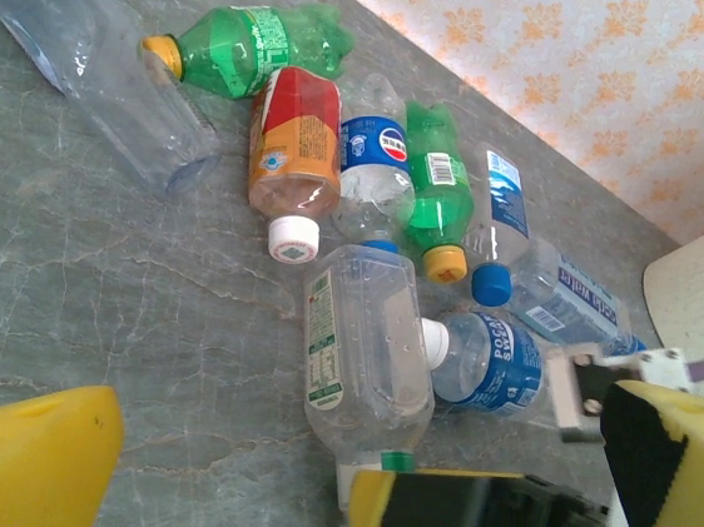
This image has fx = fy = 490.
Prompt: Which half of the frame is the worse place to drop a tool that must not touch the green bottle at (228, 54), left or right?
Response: Left

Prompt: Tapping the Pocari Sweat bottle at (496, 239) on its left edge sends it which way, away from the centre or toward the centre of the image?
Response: Away from the centre

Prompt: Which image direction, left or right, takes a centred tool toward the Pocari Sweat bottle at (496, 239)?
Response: Right

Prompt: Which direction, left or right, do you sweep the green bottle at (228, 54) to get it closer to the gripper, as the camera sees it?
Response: Right

